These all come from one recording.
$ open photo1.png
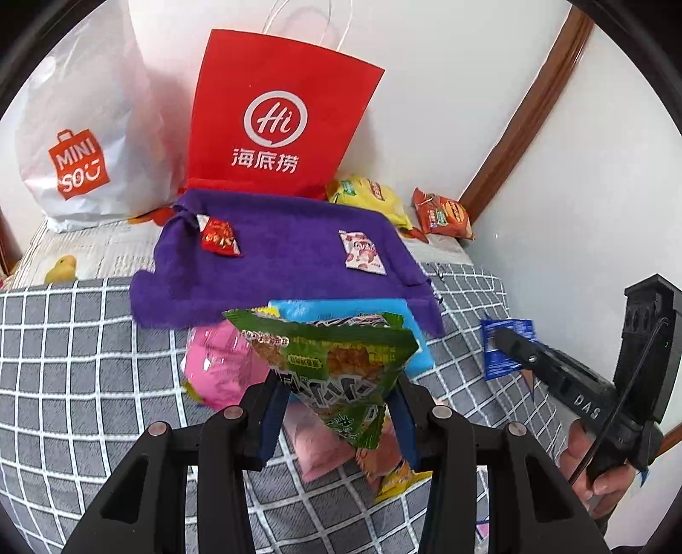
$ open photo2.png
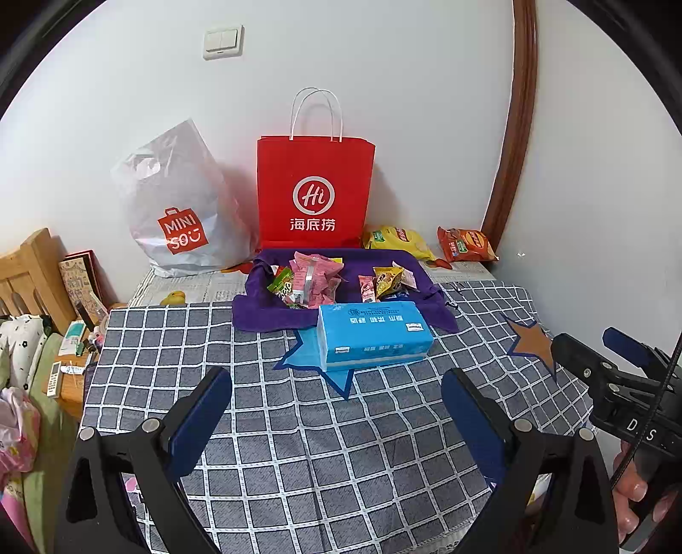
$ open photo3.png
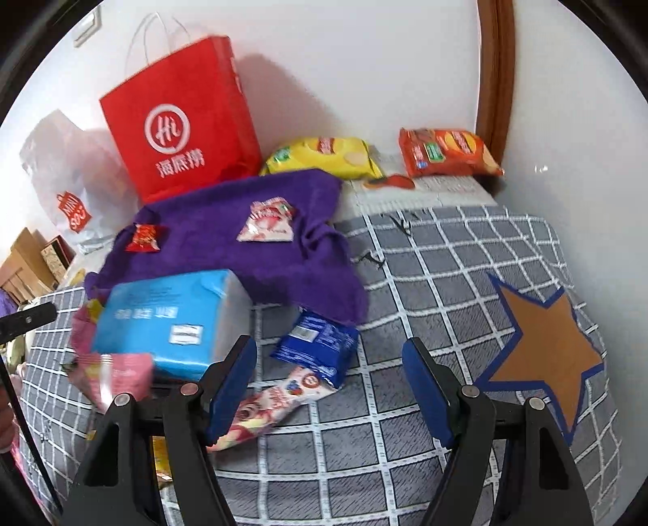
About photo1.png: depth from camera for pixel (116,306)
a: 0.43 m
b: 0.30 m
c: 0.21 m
c: 0.21 m
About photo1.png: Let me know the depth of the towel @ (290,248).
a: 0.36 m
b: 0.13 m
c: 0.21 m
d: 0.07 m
a: 0.36 m
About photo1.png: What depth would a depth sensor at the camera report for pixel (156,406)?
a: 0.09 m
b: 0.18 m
b: 0.18 m
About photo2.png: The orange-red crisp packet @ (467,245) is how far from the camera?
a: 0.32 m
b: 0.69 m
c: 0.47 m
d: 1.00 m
b: 0.69 m
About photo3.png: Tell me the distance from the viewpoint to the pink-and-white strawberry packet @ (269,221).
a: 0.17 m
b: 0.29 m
b: 0.29 m
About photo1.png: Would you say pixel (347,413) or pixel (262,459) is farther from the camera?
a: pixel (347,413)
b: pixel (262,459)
a: pixel (347,413)
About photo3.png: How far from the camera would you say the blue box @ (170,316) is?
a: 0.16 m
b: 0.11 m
a: 0.16 m
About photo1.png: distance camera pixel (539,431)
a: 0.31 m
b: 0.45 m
a: 0.31 m
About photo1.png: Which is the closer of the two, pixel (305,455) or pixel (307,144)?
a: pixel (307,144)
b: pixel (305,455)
b: pixel (305,455)
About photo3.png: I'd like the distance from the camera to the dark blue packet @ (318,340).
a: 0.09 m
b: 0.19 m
b: 0.19 m
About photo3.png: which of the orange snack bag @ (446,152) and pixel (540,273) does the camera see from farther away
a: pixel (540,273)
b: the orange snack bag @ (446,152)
b: the orange snack bag @ (446,152)
